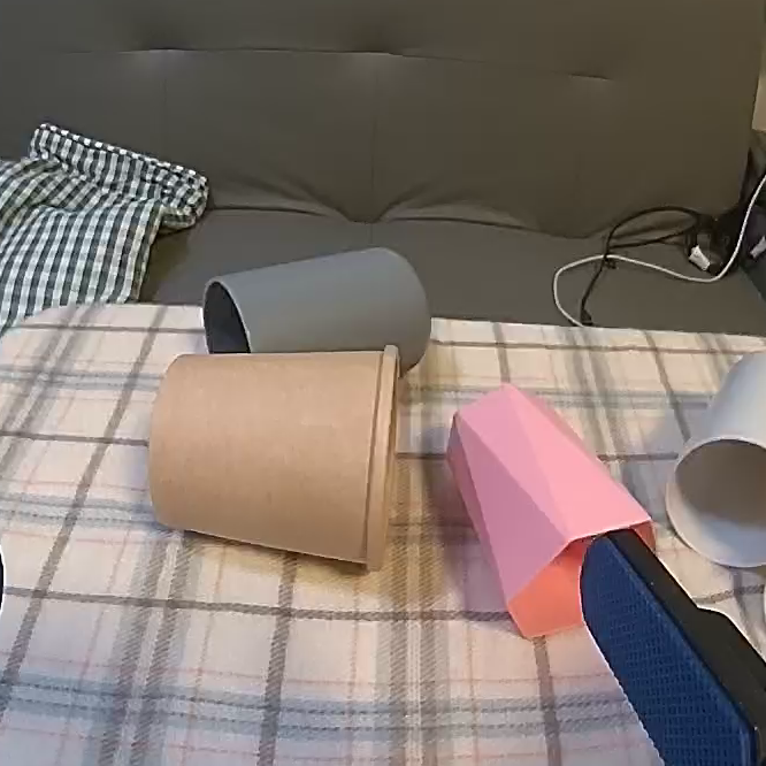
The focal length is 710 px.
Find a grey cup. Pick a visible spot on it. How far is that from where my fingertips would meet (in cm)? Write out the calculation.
Where the fingertips would meet: at (288, 517), depth ≈ 13.1 cm
Grey cup: at (328, 299), depth ≈ 33.2 cm
Ahead = object depth − fingertip depth = 33.2 − 13.1 = 20.1 cm
Right of the fingertips ≈ 1.8 cm
Down from the fingertips ≈ -5.0 cm
Distance = √(ahead² + right² + down²) = √(20.1² + 1.8² + (-5.0)²) = 20.8 cm
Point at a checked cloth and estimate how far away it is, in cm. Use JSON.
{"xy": [17, 259], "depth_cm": 76.0}
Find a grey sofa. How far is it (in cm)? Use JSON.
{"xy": [374, 98], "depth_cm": 91.2}
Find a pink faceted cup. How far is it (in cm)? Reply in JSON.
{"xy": [541, 506], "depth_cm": 23.9}
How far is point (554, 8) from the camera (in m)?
0.831
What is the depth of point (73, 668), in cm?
23.8
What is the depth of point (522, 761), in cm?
20.9
